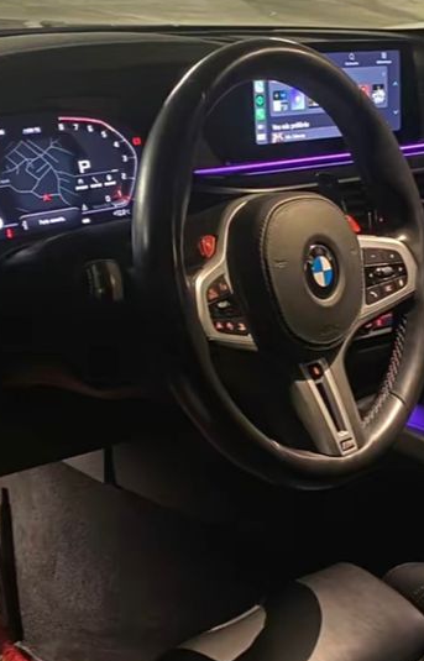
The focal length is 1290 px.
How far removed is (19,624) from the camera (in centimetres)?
252

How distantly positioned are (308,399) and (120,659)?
1.15 m

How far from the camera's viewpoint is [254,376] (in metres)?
1.51

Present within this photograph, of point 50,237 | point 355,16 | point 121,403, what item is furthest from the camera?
point 355,16

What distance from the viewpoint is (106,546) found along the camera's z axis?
8.11ft

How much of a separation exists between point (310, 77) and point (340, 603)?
63cm

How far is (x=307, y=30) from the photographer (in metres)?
2.63

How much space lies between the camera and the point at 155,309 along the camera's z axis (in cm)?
139

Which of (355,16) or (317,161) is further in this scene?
(355,16)

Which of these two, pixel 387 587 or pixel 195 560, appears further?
pixel 195 560

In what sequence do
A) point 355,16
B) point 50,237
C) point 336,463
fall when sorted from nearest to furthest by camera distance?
point 336,463 < point 50,237 < point 355,16

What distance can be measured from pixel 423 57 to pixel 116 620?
1.32m

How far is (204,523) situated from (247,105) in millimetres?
746

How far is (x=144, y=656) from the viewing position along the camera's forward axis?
2.41m

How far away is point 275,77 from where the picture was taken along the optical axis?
60.7 inches

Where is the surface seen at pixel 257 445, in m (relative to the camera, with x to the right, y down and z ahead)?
(0.05, 0.12, 1.39)

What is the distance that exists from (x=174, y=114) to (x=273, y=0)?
913cm

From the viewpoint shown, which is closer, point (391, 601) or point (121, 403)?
point (391, 601)

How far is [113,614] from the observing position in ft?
8.06

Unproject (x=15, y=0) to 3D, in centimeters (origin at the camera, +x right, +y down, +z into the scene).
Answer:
(-59, -100, 409)

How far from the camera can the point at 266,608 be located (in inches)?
61.0

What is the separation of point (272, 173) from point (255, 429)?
0.94m

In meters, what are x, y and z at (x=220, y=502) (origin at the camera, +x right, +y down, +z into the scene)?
(0.02, 0.31, 2.33)
